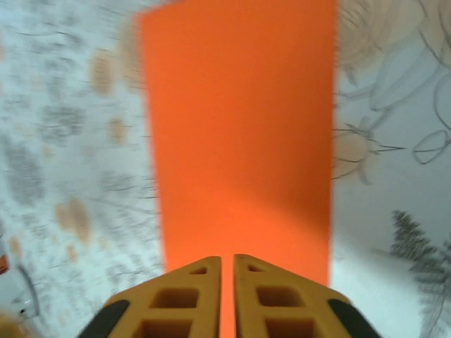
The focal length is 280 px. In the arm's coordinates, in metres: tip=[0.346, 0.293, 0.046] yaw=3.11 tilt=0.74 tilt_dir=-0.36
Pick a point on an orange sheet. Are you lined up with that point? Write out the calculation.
Orange sheet: at (238, 70)
Spot straight below the gripper: (275, 237)
Error right in the picture ≈ -0.019 m
Error up in the picture ≈ 0.067 m
Picture right, in the arm's axes = (cos(yaw), sin(yaw)) = (cos(3.11), sin(3.11)) = (-1.000, 0.032)
Picture up, in the arm's axes = (-sin(yaw), cos(yaw)) = (-0.032, -1.000)
Move = error right × picture right + error up × picture up = -0.019 × (-1.000, 0.032) + 0.067 × (-0.032, -1.000) = (0.017, -0.068) m
Goal = tip + move = (0.346, 0.293) + (0.017, -0.068) = (0.363, 0.225) m
Length of the move = √(0.017² + (-0.068)²) = 0.070 m
Lined up (within 0.02 m)? 0.070 ≥ 0.02, so no
